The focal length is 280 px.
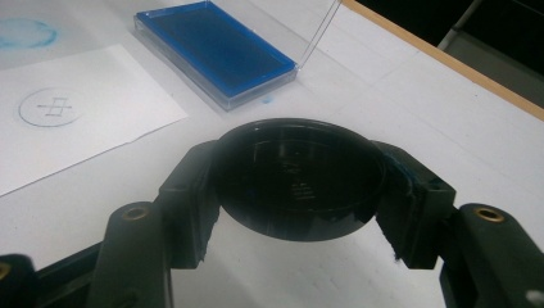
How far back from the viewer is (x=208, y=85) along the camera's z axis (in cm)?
22.4

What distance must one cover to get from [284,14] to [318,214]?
1.149 feet

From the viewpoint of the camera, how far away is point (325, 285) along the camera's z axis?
15.4 cm

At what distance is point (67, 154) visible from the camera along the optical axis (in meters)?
0.169

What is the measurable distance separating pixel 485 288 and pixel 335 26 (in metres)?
0.380

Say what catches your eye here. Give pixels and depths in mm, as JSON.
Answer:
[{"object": "cap", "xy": [298, 179], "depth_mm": 86}]

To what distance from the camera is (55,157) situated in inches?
6.55

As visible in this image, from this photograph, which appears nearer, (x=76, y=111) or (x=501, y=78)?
(x=76, y=111)

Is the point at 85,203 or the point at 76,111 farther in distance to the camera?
the point at 76,111

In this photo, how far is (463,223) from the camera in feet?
0.197

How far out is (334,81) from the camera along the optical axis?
11.28 inches

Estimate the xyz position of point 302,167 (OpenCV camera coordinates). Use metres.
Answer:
(0.010, 0.004, 0.090)

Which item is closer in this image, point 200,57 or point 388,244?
point 388,244

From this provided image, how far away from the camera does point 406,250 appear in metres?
0.074

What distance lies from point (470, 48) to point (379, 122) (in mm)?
1492

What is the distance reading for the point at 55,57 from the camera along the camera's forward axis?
0.721ft

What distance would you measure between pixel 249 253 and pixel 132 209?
10.3cm

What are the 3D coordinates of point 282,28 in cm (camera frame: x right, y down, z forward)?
(1.4, -15.0, 33.4)
